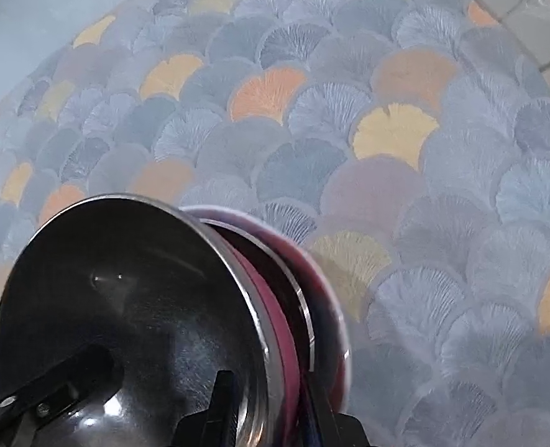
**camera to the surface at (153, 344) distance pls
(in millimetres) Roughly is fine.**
143 mm.

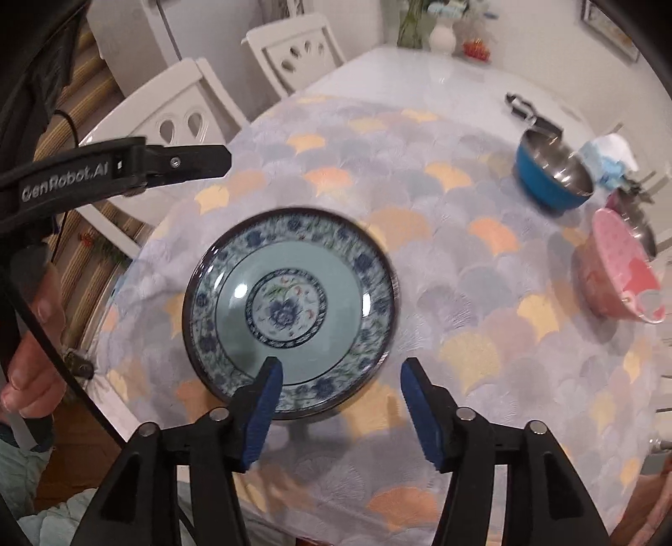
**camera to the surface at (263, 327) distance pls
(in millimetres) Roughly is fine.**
198 mm.

